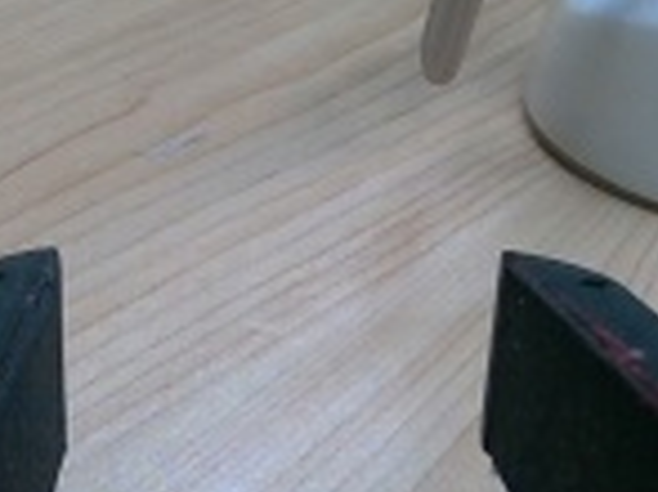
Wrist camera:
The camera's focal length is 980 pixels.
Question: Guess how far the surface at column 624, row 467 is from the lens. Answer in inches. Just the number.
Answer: 3.1

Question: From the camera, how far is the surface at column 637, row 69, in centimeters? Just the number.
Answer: 21.7

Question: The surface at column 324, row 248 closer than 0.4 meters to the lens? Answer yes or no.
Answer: Yes.

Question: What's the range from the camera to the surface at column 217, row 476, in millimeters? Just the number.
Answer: 159

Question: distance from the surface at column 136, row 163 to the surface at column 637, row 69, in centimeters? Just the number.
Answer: 11.0

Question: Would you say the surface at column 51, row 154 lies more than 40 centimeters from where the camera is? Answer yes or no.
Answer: No.

